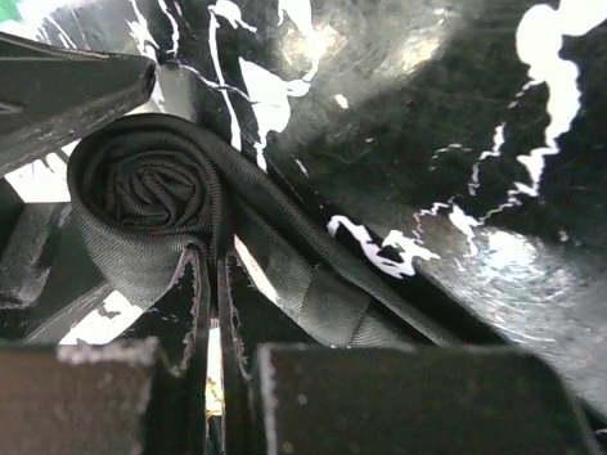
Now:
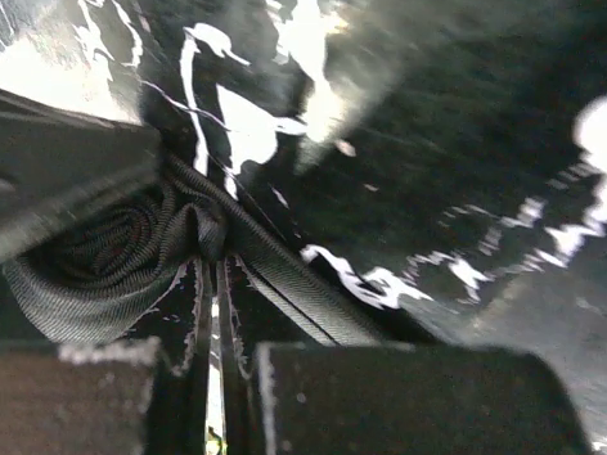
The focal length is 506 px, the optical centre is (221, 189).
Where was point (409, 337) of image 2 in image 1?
[432, 309]
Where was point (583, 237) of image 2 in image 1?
[544, 157]
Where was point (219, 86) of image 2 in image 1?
[240, 59]
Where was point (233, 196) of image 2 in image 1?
[264, 170]
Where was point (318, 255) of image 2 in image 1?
[340, 225]
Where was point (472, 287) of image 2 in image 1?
[469, 236]
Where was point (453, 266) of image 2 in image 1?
[450, 215]
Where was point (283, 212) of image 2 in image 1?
[306, 182]
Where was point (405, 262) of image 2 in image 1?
[412, 220]
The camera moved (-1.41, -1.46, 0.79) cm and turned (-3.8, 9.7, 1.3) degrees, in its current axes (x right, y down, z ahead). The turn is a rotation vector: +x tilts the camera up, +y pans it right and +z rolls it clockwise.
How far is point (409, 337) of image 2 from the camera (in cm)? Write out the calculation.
Same point in image 1: (432, 309)
Lens distortion: small
With the camera's turn undone = (432, 309) rotated by (3.8, -9.7, -1.3) degrees = (337, 265)
Shift in x = 337 - 409 = -72 px
Pixels from centre = 337 - 221 = 116 px
Depth = (focal length * move right - pixels from centre * move ahead) / shift = (506 * (-1.41) - 116 * 0.79) / (-72) = (-713.46 - 91.64) / (-72) = -805.1 / (-72) = 11.2 cm
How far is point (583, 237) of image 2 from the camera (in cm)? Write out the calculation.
Same point in image 1: (544, 157)
Lens distortion: small
With the camera's turn undone = (544, 157) rotated by (3.8, -9.7, -1.3) degrees = (435, 121)
Shift in x = 435 - 583 = -148 px
Pixels from centre = 435 - 221 = 214 px
Depth = (focal length * move right - pixels from centre * move ahead) / shift = (506 * (-1.41) - 214 * 0.79) / (-148) = (-713.46 - 169.06) / (-148) = -882.52 / (-148) = 6.0 cm
